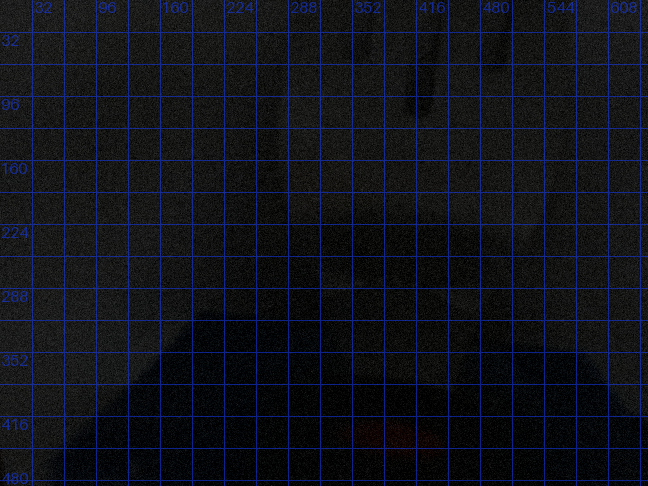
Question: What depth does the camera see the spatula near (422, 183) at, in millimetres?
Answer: I'd say 90 millimeters.

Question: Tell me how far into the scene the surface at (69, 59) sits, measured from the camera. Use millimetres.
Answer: I'd say 102 millimeters.

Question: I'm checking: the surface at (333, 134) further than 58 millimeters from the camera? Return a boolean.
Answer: True

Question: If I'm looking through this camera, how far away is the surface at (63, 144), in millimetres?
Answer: 100 millimeters from the camera.

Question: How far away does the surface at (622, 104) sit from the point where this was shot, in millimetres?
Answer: It's roughly 94 millimeters from the lens.

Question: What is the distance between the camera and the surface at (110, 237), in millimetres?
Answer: 96 millimeters, roughly.

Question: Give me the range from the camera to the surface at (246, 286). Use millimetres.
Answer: It's 94 millimeters away.

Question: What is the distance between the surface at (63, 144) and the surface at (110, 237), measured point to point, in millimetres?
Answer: Estimated: 17 millimeters.

